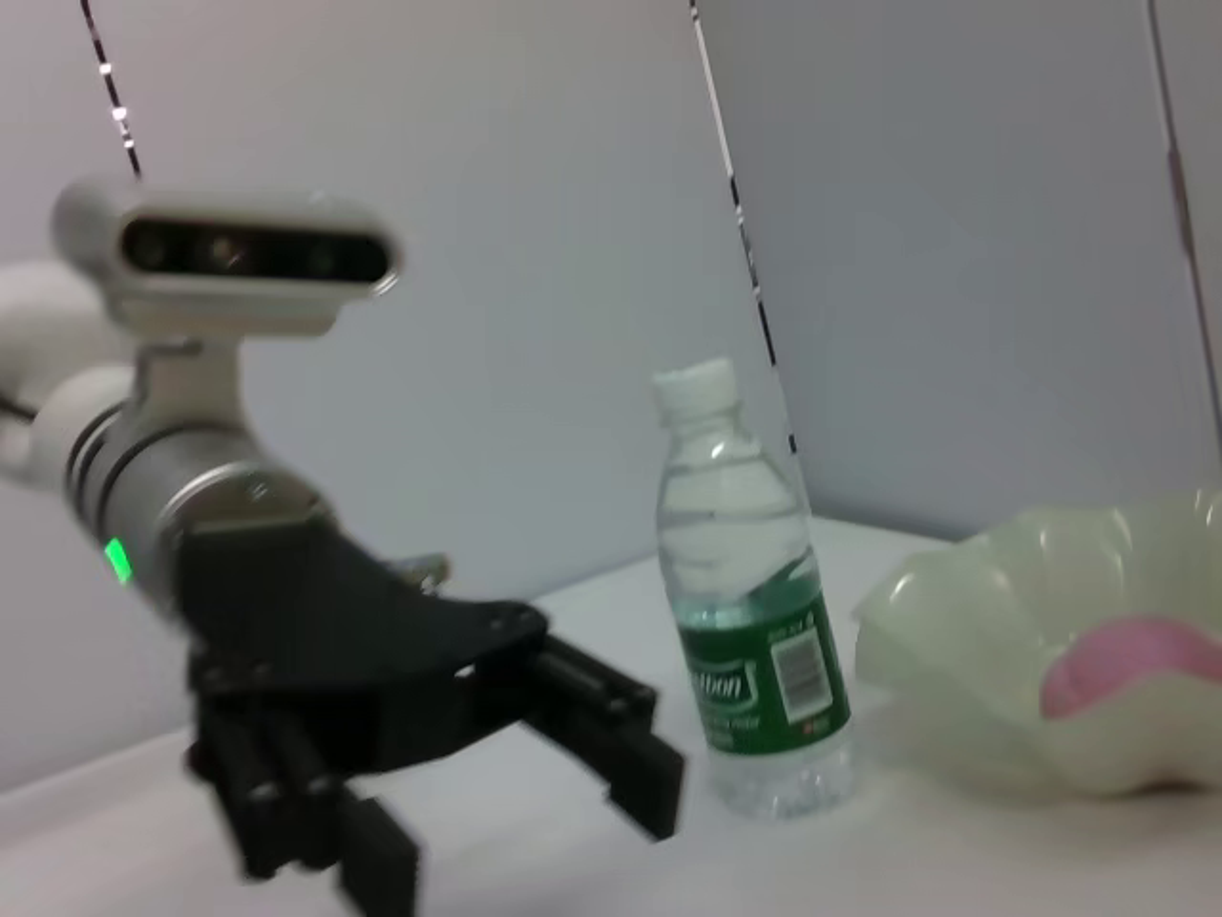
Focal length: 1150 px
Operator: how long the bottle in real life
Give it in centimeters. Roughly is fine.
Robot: 18 centimetres
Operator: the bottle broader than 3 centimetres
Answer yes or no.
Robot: yes
